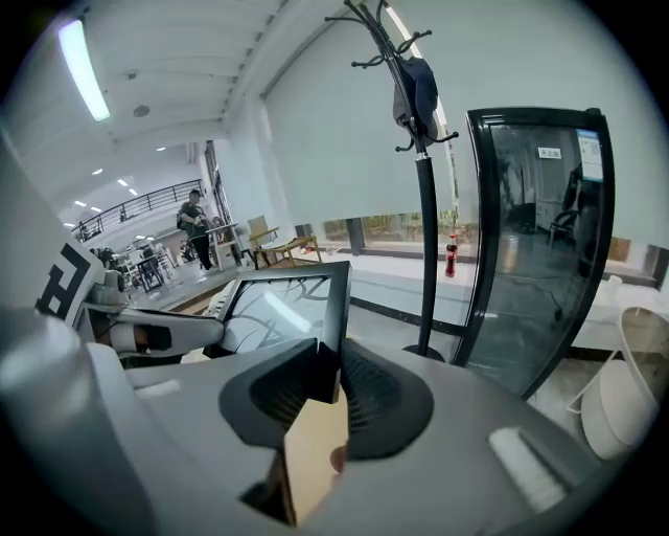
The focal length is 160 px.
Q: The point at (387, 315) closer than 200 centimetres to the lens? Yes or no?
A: Yes
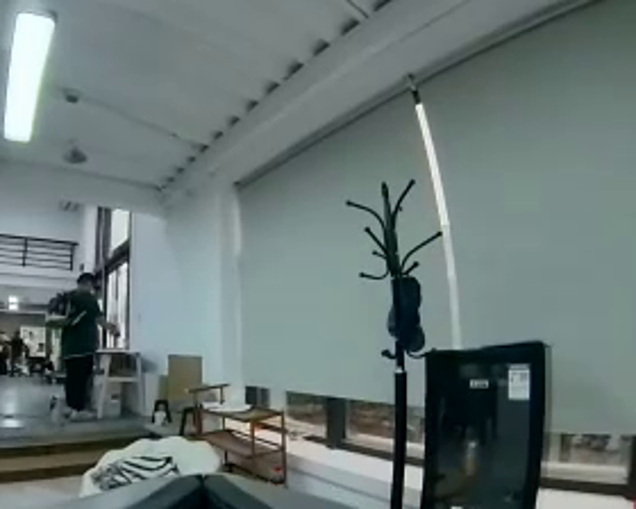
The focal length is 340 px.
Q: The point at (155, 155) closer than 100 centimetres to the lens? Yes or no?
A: No
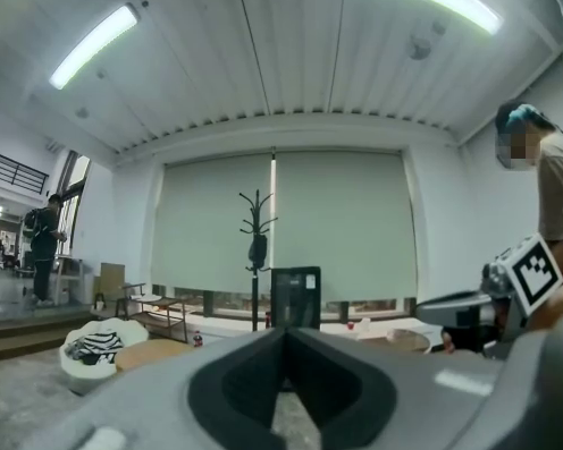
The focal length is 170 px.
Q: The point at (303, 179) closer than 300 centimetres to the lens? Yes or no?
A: Yes
